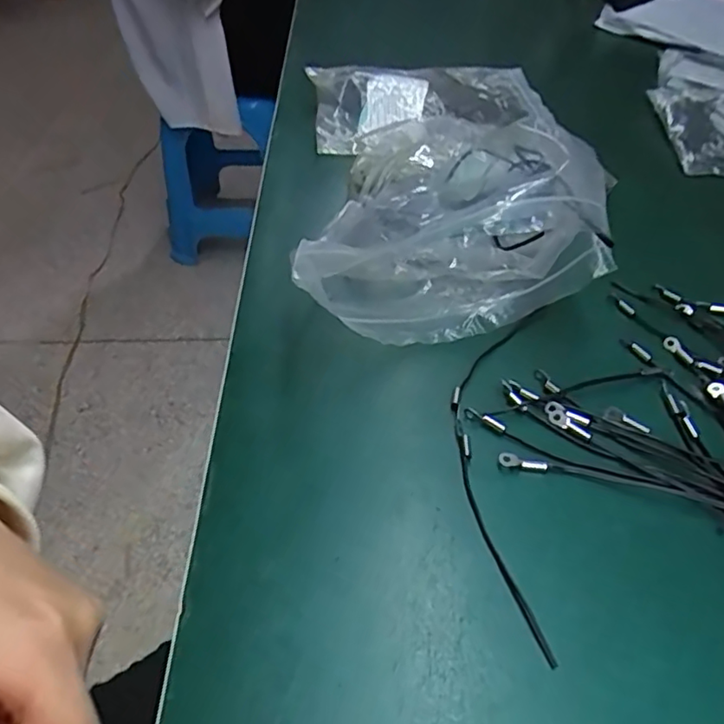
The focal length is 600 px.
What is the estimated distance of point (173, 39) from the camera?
1.20 m

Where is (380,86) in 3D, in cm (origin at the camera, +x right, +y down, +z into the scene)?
(1.8, -26.5, 57.4)

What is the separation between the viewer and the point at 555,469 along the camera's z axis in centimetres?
30.4

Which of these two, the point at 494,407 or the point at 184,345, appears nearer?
the point at 494,407

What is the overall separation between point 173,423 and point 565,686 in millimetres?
1107

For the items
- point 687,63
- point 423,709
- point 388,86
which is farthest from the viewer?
point 687,63

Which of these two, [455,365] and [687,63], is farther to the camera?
[687,63]

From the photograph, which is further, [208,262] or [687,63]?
[208,262]

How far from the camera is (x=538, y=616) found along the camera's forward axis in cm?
25.2

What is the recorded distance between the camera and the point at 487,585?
0.26 meters

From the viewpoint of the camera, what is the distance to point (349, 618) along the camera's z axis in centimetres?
25.4

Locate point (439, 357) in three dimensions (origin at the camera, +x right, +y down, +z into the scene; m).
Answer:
(0.045, -0.003, 0.350)

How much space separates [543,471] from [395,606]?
103 mm

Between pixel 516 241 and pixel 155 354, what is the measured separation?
117.3cm

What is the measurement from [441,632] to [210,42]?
125.0cm

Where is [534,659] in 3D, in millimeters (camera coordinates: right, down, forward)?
(70, 121, 242)

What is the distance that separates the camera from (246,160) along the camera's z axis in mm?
1702

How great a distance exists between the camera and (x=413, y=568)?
0.27 meters

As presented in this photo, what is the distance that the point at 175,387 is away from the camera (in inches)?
51.69

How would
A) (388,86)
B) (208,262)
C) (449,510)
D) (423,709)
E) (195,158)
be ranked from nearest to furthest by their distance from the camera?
(423,709)
(449,510)
(388,86)
(208,262)
(195,158)

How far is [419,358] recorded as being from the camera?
1.146 feet

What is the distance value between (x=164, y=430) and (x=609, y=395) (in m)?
1.05

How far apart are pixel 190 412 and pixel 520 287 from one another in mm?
1014
